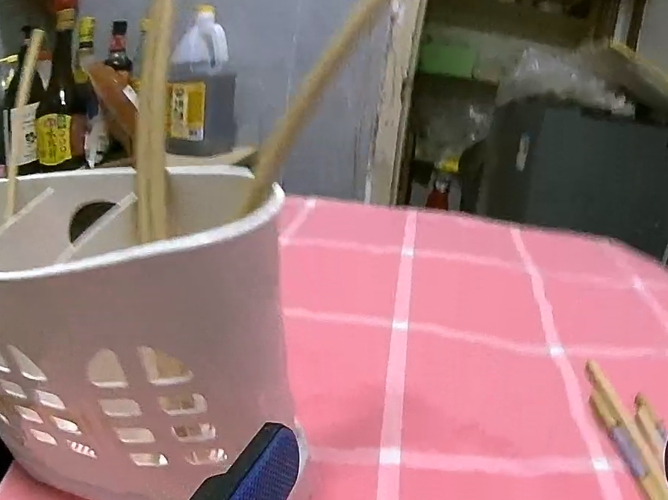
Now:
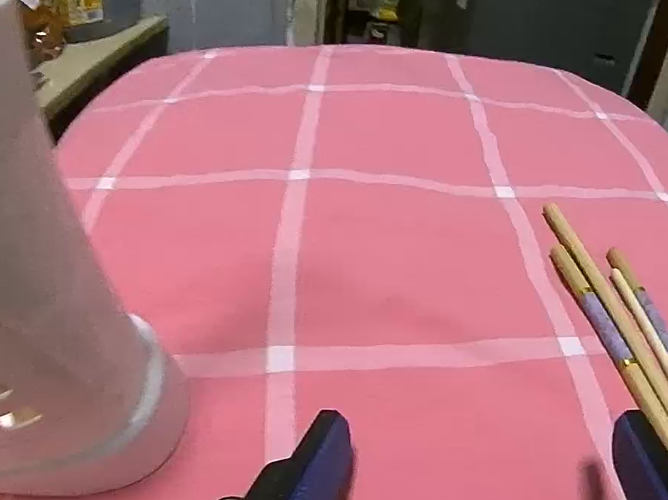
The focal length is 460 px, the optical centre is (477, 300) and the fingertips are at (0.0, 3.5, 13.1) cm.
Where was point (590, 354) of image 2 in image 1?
[615, 471]
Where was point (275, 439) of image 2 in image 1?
out of view
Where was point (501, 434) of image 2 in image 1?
out of view
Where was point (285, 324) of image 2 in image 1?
[394, 434]
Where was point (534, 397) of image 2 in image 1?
out of view
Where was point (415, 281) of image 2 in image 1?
[488, 413]
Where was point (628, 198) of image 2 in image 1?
[654, 356]
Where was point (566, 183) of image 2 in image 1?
[605, 343]
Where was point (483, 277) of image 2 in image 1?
[538, 414]
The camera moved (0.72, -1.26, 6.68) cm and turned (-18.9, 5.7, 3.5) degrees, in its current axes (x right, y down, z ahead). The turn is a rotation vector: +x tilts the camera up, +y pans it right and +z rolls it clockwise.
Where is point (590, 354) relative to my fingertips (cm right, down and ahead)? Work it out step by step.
In image 1: (615, 471)
Lens distortion: too large to triangulate
Depth by eye ≈ 17.6 cm
Right of the camera = (x − centre x) × depth ÷ focal length = (590 − 477) × 17.6 ÷ 460 = 4.3 cm
Down from the camera = (y − centre y) × depth ÷ focal length = (354 − 300) × 17.6 ÷ 460 = 2.1 cm
Offset = (right, down, depth) − fingertips = (4.3, 2.1, 17.6) − (0.0, 3.5, 13.1) = (4.3, -1.4, 4.5) cm
Would the fingertips close on that exact spot? no
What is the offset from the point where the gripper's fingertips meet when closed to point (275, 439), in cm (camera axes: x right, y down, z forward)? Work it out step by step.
In image 1: out of view, so can't triangulate
Depth by eye ≈ 12.7 cm
Right of the camera ≈ -6.2 cm
Down from the camera ≈ 4.3 cm
Offset = (right, down, depth) − fingertips = (-6.2, 4.3, 12.7) − (0.0, 3.5, 13.1) = (-6.2, 0.8, -0.4) cm
Would the fingertips close on that exact spot? no
